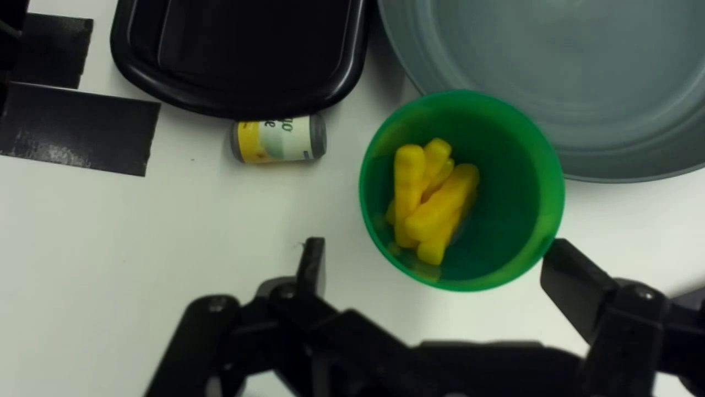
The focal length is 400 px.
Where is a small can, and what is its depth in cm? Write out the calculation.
Location: (287, 139)
Edge pixels: (231, 145), (326, 135)
Apparent size = √((326 - 231)² + (145 - 135)²) = 96 px
True size ≈ 5.5 cm
Depth = focal length · true size / apparent size = 400 · 5.5 / 96 = 22.9 cm
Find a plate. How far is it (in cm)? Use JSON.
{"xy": [593, 62], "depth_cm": 25.2}
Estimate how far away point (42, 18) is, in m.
0.272
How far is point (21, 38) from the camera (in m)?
0.271
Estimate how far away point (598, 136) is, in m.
0.246
